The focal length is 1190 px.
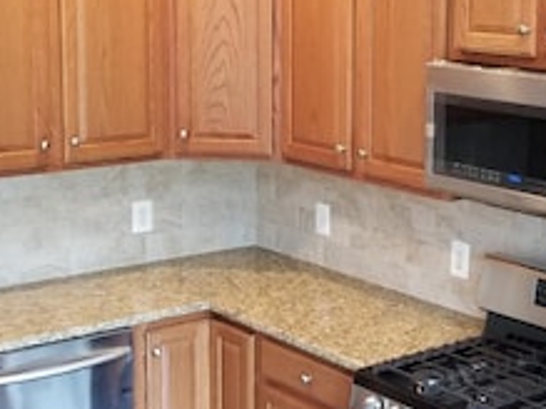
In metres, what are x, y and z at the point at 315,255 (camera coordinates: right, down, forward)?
(0.16, 0.19, 4.44)

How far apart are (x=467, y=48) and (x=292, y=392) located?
3.94ft

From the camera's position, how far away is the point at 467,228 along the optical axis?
378cm

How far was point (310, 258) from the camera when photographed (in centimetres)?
447

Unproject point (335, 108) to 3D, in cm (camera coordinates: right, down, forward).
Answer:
(20, -30, 374)

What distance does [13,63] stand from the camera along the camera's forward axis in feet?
12.1

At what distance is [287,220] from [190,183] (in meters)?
0.40

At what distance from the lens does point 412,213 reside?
13.1ft

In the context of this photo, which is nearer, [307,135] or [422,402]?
[422,402]

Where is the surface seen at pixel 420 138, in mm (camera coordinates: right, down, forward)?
(432, -194, 3460)

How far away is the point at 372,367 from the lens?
3341 millimetres

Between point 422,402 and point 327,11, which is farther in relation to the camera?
point 327,11

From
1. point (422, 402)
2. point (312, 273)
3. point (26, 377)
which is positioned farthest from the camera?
point (312, 273)

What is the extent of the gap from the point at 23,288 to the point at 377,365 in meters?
1.41

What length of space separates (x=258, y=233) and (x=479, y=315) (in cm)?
120

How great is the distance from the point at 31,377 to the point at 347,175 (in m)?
1.15

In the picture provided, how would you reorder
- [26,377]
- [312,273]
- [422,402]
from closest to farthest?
1. [422,402]
2. [26,377]
3. [312,273]

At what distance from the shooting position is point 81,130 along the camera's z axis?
3.85m

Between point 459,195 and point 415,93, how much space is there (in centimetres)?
36

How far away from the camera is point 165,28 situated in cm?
393

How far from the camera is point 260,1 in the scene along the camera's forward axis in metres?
3.92

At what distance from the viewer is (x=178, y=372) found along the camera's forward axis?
3.98m

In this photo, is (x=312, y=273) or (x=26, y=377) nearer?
(x=26, y=377)
